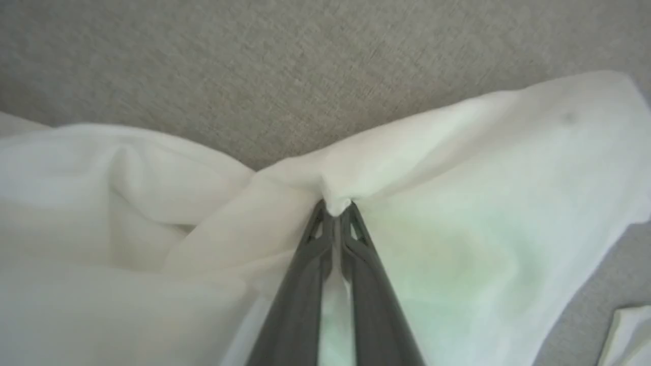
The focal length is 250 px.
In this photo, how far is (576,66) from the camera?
0.379 feet

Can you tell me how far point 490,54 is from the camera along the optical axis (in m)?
0.109

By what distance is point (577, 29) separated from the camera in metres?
0.113
